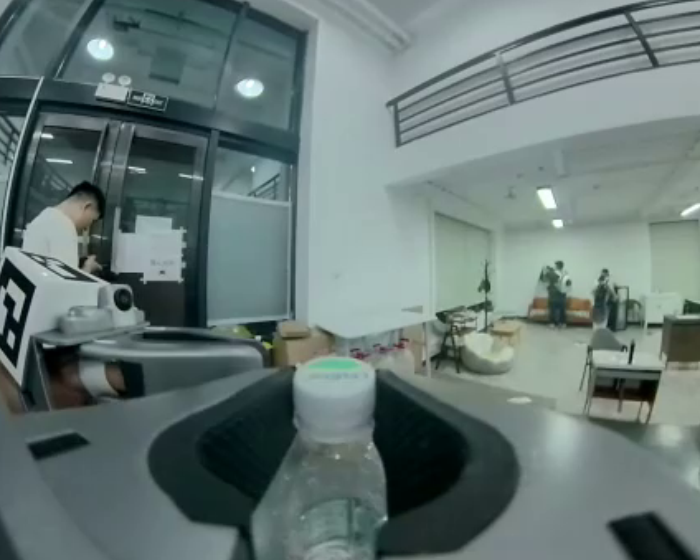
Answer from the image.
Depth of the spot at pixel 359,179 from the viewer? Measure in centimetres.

283.6cm

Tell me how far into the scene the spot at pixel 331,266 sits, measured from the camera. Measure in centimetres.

263.2cm

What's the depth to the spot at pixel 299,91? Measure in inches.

98.4in

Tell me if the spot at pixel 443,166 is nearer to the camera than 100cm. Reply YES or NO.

NO

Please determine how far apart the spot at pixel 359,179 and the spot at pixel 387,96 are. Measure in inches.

64.5in

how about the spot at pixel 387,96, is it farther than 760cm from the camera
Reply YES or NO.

NO

